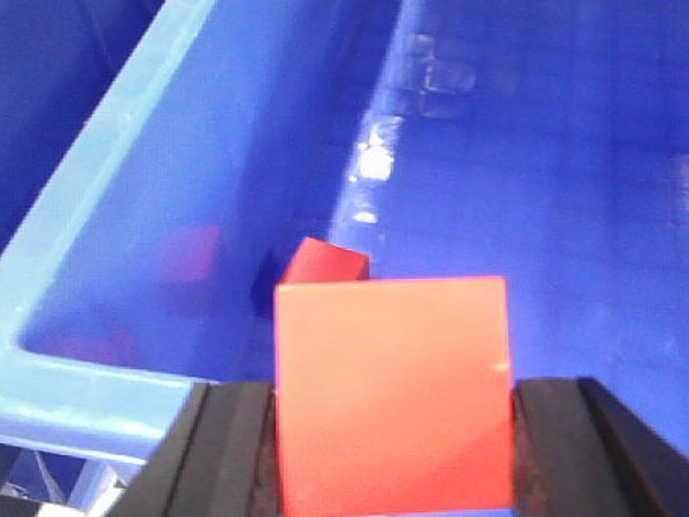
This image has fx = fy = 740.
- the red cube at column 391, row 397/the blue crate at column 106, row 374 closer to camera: the red cube
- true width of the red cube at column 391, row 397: 33 millimeters
